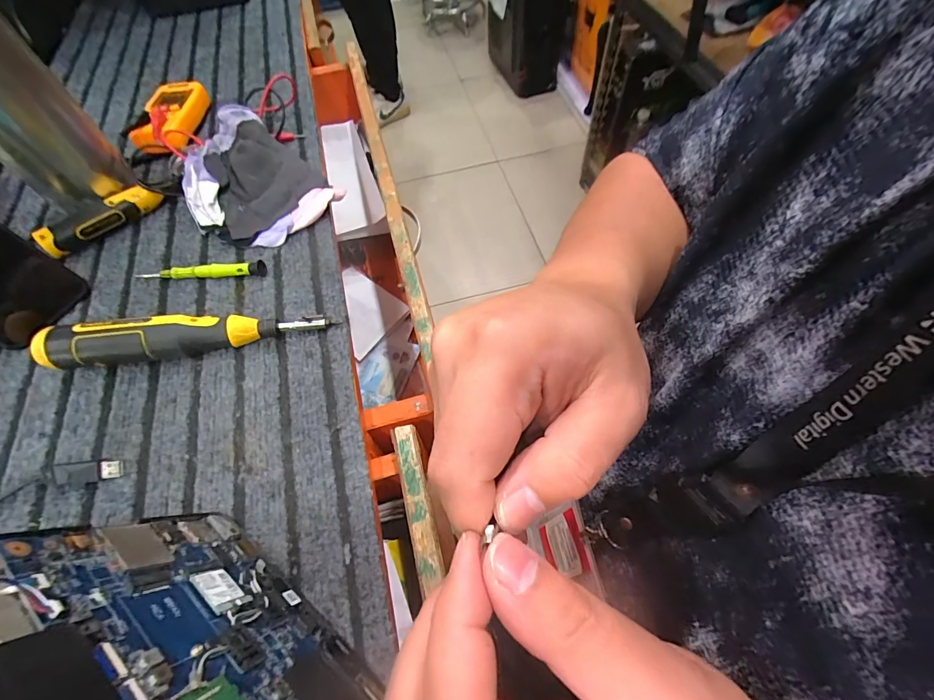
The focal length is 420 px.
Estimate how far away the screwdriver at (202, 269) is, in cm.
39.4
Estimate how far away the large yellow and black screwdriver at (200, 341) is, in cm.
34.1
